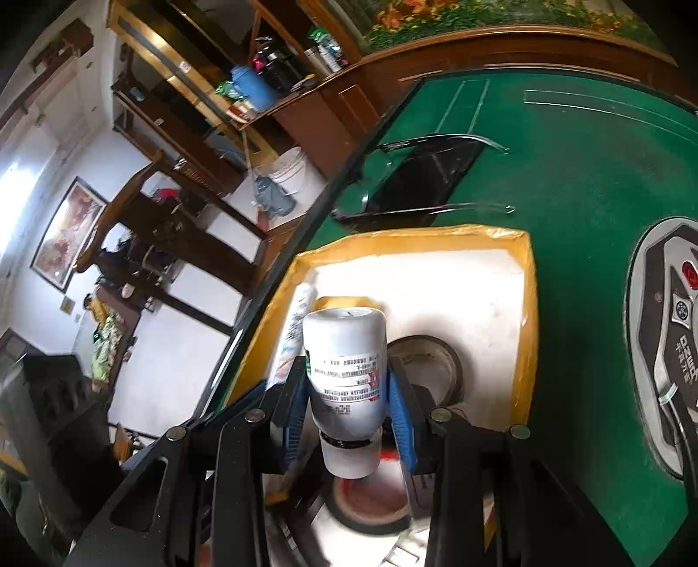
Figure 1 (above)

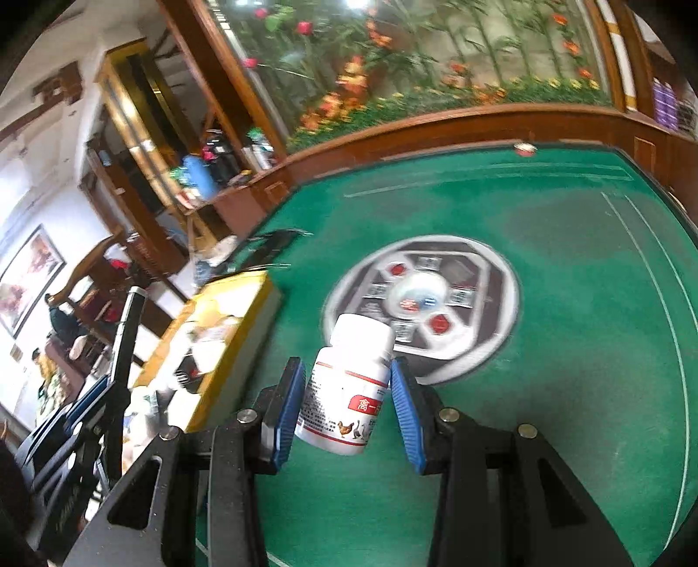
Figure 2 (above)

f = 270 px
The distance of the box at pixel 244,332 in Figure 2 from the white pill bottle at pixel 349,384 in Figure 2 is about 0.19m.
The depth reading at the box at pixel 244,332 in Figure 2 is 0.26m.
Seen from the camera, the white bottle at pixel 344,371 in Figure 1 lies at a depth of 0.09m.
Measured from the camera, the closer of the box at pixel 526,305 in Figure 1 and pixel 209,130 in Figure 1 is the box at pixel 526,305 in Figure 1.
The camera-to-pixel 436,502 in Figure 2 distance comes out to 0.12m.
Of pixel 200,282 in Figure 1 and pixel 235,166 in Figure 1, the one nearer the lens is pixel 200,282 in Figure 1.
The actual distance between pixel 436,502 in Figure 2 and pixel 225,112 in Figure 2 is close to 1.80m.
